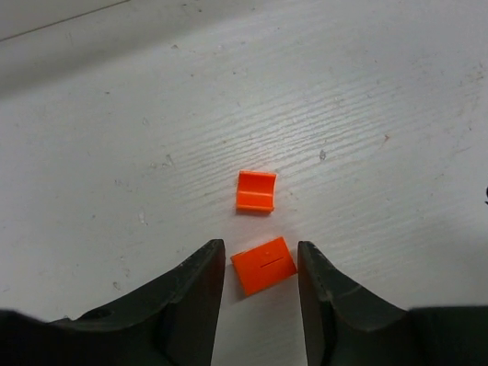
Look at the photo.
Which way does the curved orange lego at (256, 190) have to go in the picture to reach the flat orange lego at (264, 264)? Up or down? down
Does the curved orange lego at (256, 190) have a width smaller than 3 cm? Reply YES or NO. YES
